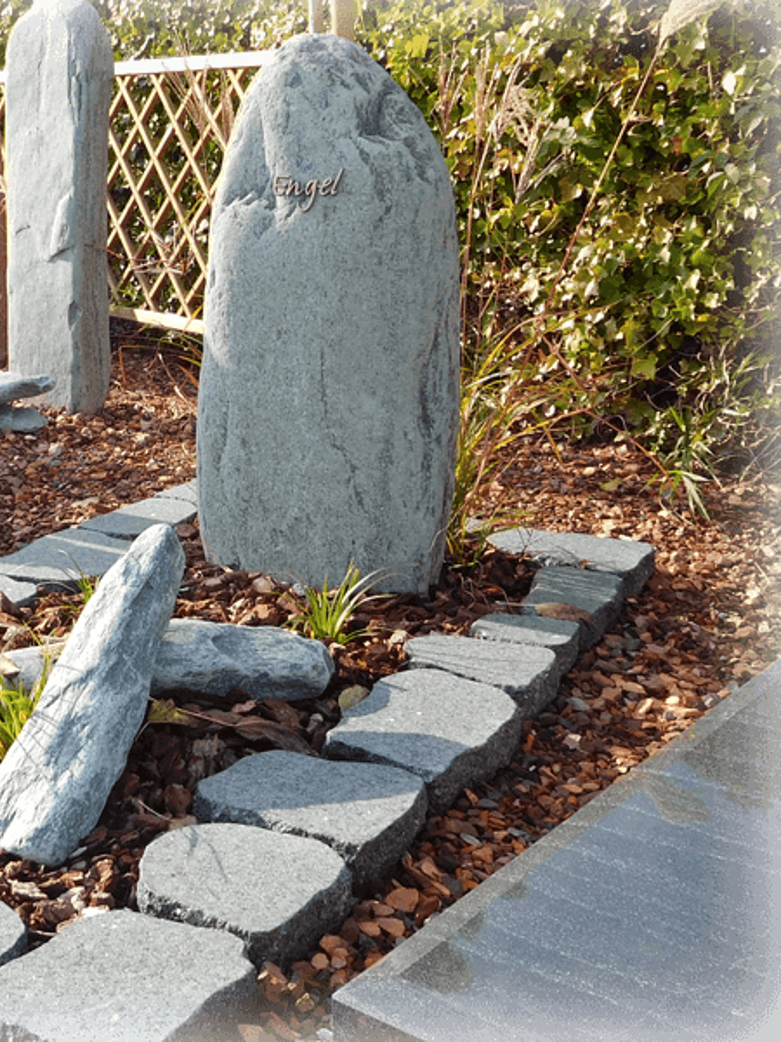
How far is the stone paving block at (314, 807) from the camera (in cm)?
179.3
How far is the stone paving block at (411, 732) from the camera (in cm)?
203.9
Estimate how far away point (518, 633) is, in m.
2.490
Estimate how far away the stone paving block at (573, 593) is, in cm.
274.1
